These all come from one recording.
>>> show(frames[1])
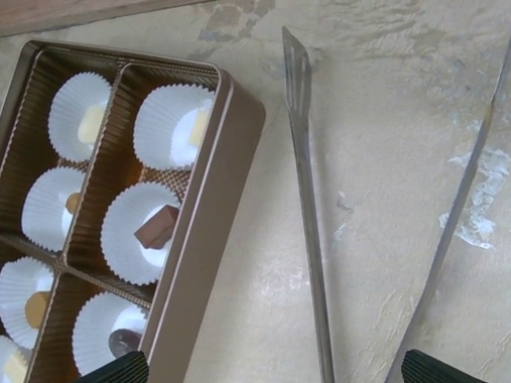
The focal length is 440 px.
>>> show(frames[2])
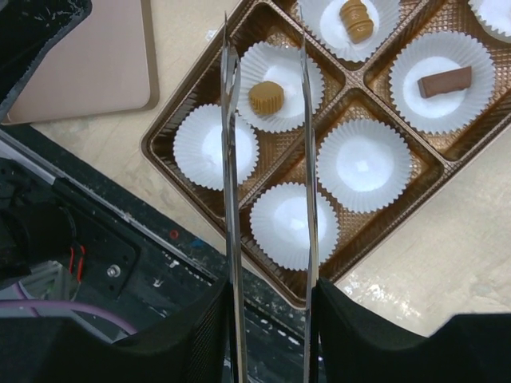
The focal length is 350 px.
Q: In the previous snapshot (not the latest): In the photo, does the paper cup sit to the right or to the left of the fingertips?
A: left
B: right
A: A
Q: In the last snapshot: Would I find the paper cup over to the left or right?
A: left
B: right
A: B
